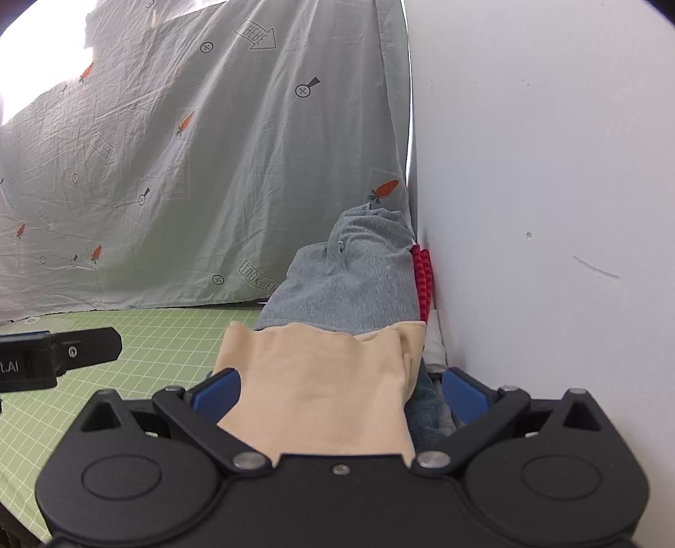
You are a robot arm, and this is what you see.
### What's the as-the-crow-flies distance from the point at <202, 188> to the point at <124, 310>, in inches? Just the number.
18

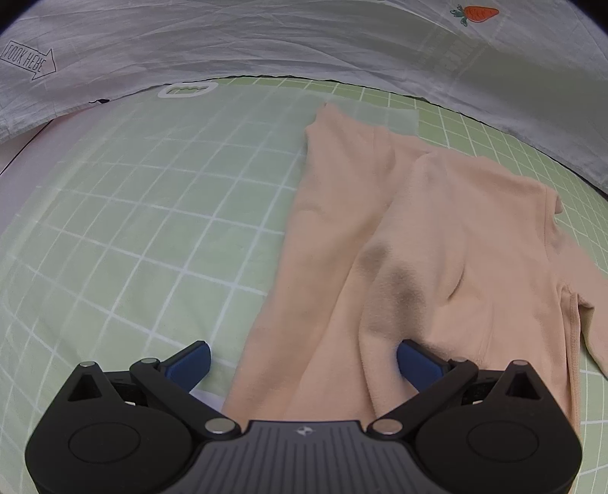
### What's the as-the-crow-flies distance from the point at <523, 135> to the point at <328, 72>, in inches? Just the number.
13

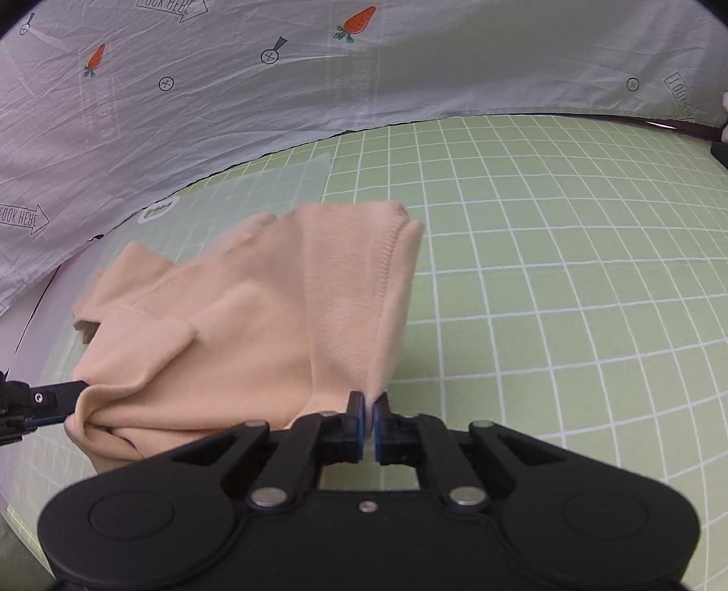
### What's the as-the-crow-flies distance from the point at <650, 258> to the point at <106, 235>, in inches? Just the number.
34

